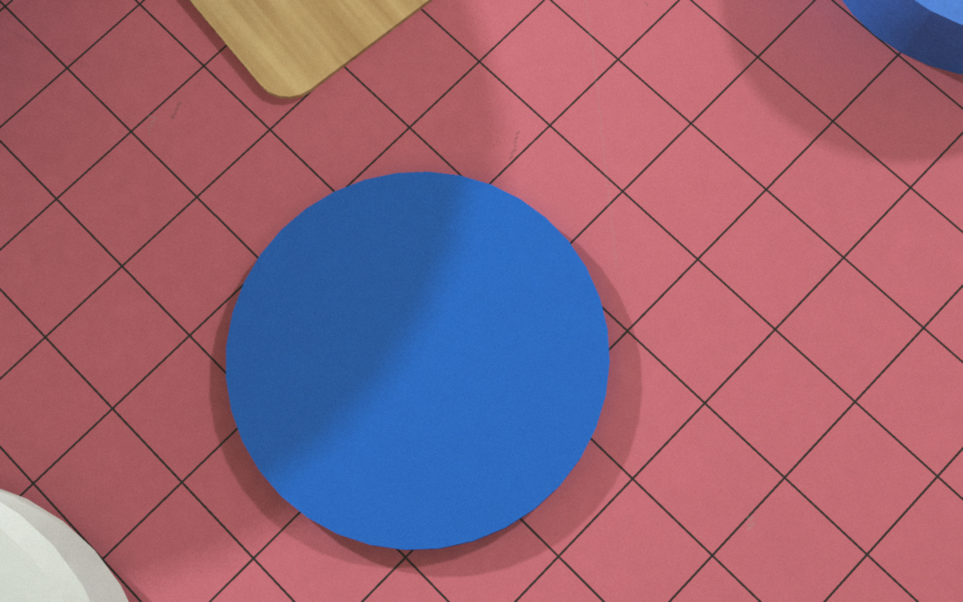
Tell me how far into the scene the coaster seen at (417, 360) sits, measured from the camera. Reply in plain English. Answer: Maybe 304 mm.
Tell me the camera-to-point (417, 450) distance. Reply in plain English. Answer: It's 298 mm away.
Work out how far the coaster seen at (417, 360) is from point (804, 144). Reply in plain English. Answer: Best guess: 117 mm.
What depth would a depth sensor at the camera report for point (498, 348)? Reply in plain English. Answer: The camera is 304 mm from point (498, 348).
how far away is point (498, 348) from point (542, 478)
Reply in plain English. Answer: It's about 34 mm.
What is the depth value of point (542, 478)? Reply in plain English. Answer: The camera is 296 mm from point (542, 478).
